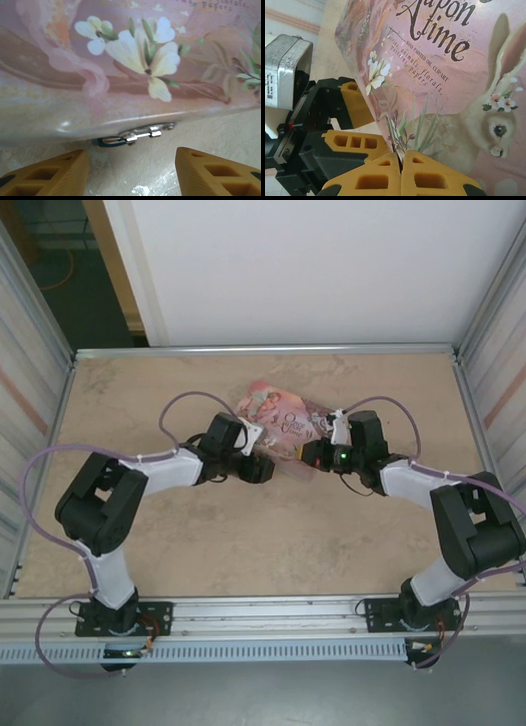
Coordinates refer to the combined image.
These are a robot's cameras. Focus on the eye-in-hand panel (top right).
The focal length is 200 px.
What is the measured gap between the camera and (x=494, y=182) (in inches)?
2.95

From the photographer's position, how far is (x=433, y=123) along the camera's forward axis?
0.331 feet

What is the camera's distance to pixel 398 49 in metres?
0.131

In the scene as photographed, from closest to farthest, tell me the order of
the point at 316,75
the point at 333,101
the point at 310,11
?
1. the point at 333,101
2. the point at 316,75
3. the point at 310,11

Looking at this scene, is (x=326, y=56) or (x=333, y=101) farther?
(x=326, y=56)

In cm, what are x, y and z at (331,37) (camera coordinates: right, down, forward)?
(-17.6, -16.7, 53.5)

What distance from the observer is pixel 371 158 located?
0.137 meters

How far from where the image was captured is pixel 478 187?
0.063 m

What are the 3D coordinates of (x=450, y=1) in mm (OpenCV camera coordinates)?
(30, -52, 102)

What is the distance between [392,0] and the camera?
144mm

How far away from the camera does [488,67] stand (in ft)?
0.275

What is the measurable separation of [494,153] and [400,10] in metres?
0.108

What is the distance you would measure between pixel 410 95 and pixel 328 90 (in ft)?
0.378

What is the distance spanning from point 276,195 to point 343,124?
2.286ft

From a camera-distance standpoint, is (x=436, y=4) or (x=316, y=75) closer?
(x=436, y=4)

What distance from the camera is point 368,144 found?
0.153m

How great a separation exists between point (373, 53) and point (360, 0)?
7.2cm
